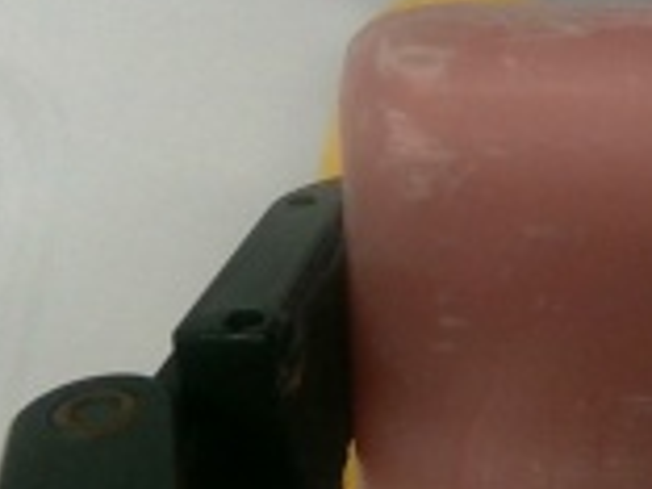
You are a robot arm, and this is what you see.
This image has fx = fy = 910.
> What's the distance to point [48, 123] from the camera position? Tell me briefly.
Roughly 21.7 centimetres.
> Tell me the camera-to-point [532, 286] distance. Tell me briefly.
It's about 7.3 centimetres away.
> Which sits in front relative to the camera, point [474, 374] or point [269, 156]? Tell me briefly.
Point [474, 374], I think.
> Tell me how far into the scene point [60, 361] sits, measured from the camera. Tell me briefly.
Depth: 22.5 centimetres.
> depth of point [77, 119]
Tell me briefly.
Point [77, 119] sits about 21.5 centimetres away.
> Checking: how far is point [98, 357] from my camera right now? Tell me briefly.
Approximately 22.3 centimetres.
